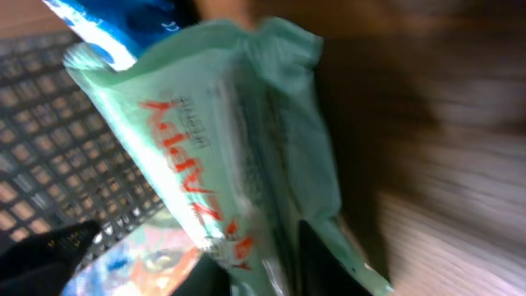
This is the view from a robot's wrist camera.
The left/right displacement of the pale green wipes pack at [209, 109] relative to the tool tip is 0.5 inches left.
